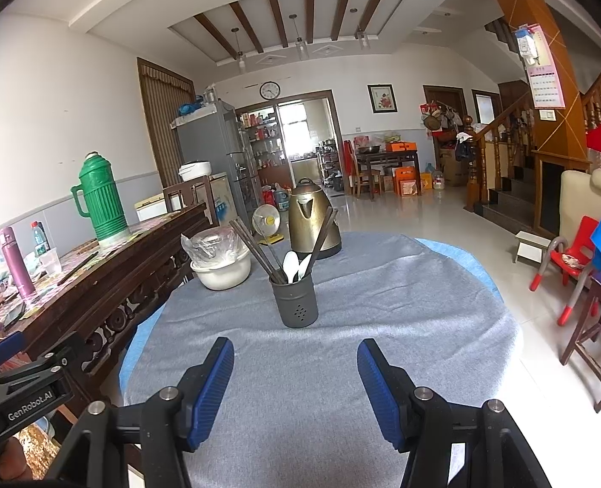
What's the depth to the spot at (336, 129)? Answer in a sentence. The estimated depth of the spot at (336, 129) from the camera is 4.44 metres.
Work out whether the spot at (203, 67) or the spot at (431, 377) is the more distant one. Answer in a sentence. Between the spot at (203, 67) and the spot at (431, 377), the object deeper in the scene is the spot at (203, 67).
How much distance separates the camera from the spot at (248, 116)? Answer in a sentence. The range from the camera to the spot at (248, 116) is 4.44 metres.
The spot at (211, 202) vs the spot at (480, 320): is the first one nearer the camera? no
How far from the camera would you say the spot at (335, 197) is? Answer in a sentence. The distance between the lens and the spot at (335, 197) is 4.67 metres.
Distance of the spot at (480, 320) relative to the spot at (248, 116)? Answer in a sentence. Between the spot at (248, 116) and the spot at (480, 320), the distance is 4.97 metres.
